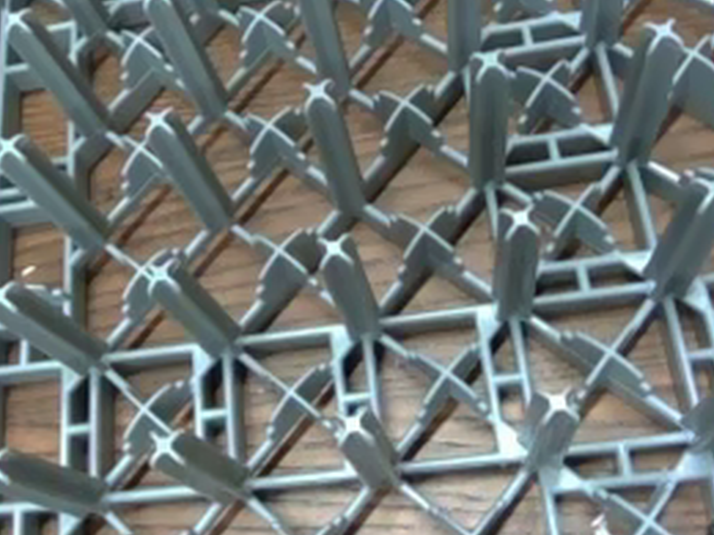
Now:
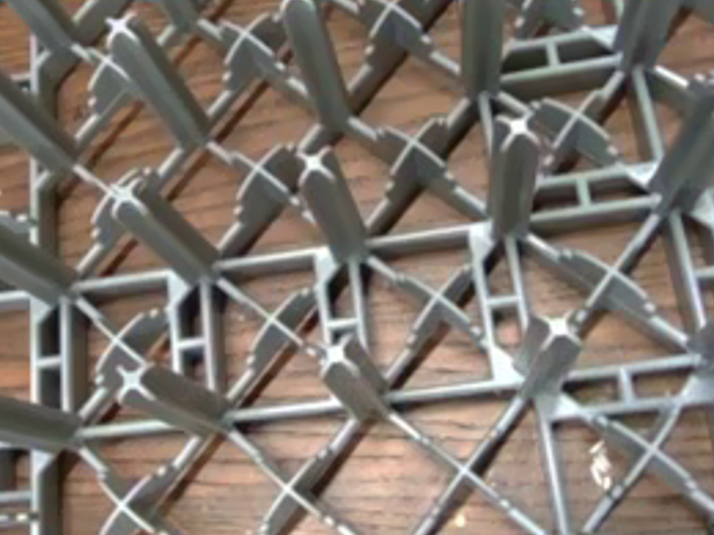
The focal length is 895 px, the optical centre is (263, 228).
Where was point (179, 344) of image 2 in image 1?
[203, 414]
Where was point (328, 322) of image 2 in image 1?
[343, 396]
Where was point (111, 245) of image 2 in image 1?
[139, 319]
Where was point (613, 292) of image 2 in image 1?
[611, 371]
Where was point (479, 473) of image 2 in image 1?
out of view
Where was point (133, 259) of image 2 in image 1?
[159, 333]
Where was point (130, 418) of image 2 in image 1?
[153, 485]
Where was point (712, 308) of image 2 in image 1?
[704, 388]
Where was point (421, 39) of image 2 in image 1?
[432, 133]
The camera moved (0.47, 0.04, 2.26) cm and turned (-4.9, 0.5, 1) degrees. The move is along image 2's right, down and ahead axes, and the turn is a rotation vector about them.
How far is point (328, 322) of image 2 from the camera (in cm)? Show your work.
Match in image 1: (343, 396)
Lens distortion: small
With the camera's turn undone = (343, 396) rotated by (4.9, -0.5, -1) degrees = (336, 316)
Disparity in x = 336 - 328 = 8 px, too small to triangulate
Estimated depth ≈ 30.0 cm
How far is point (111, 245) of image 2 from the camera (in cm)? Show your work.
Match in image 1: (139, 319)
Lens distortion: small
With the camera's turn undone = (139, 319) rotated by (4.9, -0.5, -1) degrees = (133, 244)
Disparity in x = 133 - 111 = 22 px
Pixels from centre = 133 - 263 = -130 px
Depth = (focal length · move right - pixels from centre · move ahead) / disparity = (895 · 0.47 - (-130) · 2.26) / 22 = (420.65 - (-293.8)) / 22 = 714.45 / 22 = 32.5 cm
